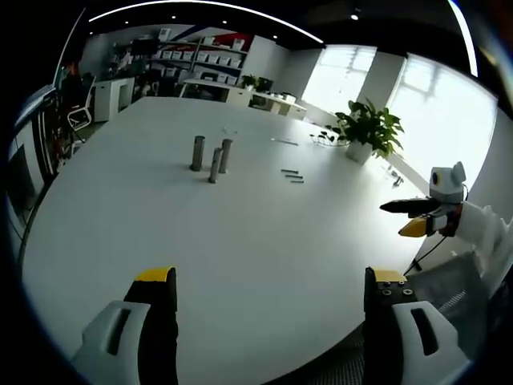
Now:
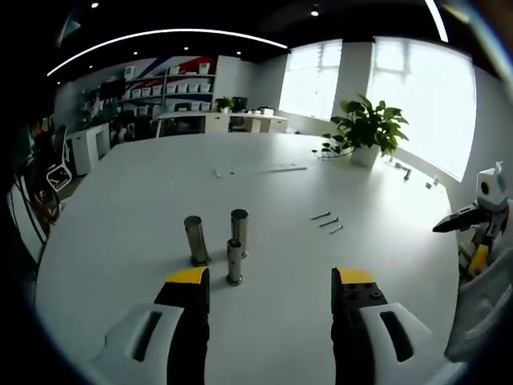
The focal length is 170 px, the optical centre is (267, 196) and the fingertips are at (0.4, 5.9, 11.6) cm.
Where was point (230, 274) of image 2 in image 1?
[210, 177]
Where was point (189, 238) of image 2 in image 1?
[194, 148]
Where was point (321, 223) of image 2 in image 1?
[287, 174]
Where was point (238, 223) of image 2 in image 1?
[225, 145]
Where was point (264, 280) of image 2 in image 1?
[230, 186]
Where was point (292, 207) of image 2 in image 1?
[271, 161]
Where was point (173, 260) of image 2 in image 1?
[176, 165]
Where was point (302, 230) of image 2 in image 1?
[271, 174]
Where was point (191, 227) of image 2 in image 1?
[198, 140]
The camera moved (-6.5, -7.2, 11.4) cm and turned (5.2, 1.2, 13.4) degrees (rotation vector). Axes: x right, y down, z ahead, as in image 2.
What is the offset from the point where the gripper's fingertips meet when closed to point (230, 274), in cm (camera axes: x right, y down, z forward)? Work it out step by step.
Match in image 1: (210, 177)
Lens distortion: too large to triangulate
Depth ≈ 16.2 cm
Right of the camera ≈ -3.8 cm
Down from the camera ≈ 8.2 cm
Offset = (right, down, depth) − fingertips = (-3.8, 8.2, 16.2) − (0.4, 5.9, 11.6) = (-4.2, 2.3, 4.6) cm
Would the fingertips close on that exact spot? no
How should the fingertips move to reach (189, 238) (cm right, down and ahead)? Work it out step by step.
Match in image 1: (194, 148)
Lens distortion: too large to triangulate
Depth ≈ 16.1 cm
Right of the camera ≈ -8.1 cm
Down from the camera ≈ 4.4 cm
Offset = (right, down, depth) − fingertips = (-8.1, 4.4, 16.1) − (0.4, 5.9, 11.6) = (-8.5, -1.5, 4.5) cm
Would the fingertips close on that exact spot? no
